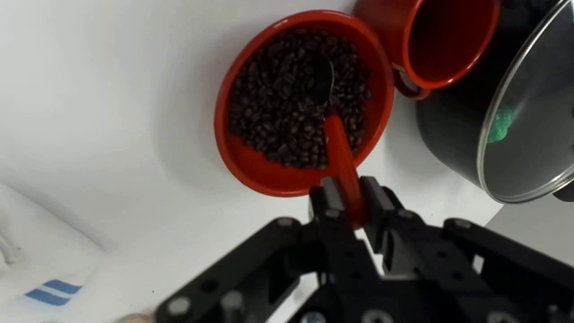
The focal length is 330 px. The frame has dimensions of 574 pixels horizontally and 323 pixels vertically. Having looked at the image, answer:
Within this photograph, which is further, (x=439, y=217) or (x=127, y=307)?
(x=439, y=217)

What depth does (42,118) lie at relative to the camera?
0.248 metres

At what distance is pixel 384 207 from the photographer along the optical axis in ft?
0.438

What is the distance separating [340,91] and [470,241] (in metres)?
0.203

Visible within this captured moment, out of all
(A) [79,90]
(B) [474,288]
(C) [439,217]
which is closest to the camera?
(B) [474,288]

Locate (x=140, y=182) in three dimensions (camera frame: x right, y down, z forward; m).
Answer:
(-0.135, 0.020, 0.303)

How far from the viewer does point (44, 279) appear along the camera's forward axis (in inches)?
11.87

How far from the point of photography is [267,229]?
118 millimetres

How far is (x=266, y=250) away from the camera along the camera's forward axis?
10.6 centimetres

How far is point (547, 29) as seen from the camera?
246 millimetres

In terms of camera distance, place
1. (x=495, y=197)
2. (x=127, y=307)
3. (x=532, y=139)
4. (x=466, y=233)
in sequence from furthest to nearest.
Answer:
(x=532, y=139) > (x=127, y=307) > (x=495, y=197) > (x=466, y=233)

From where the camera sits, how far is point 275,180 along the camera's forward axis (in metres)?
0.287

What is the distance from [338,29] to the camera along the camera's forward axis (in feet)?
0.827

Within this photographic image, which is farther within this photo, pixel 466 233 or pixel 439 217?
pixel 439 217

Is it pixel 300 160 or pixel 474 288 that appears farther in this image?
pixel 300 160

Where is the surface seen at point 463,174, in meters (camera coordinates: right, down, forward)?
(0.190, 0.014, 0.353)

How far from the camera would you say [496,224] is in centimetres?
96.8

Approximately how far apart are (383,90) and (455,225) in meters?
0.182

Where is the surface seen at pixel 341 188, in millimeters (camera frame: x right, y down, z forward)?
(26, 13, 157)

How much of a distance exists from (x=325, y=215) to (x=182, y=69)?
0.197m

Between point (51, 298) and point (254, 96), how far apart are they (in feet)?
0.912

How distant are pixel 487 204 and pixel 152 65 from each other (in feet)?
1.843

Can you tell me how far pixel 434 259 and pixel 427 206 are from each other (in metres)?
0.436
